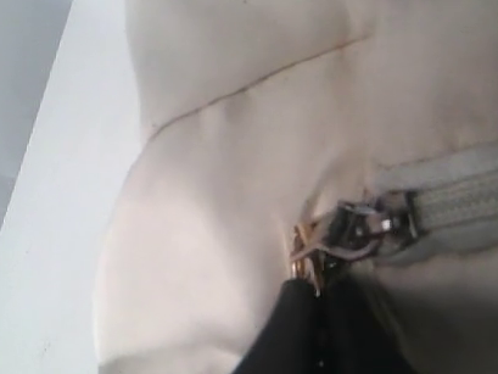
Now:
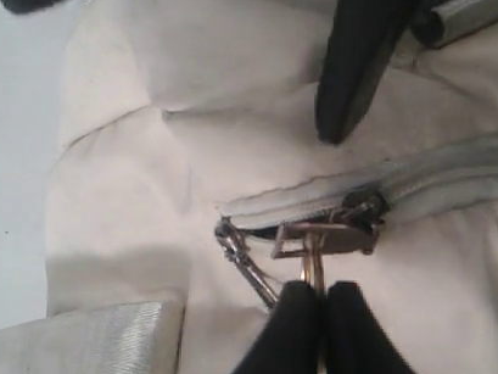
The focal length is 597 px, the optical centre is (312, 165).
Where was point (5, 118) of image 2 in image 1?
[133, 87]
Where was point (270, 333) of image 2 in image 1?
on the gripper
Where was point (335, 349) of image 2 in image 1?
on the gripper
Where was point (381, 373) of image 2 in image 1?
on the gripper
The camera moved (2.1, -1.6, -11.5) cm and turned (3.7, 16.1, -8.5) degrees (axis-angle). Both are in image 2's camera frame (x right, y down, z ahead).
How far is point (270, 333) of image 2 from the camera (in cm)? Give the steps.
In image 1: it moves with the camera, so can't triangulate
Depth ≈ 9.5 cm
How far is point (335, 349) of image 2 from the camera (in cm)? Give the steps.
In image 1: it moves with the camera, so can't triangulate
Depth ≈ 9.2 cm
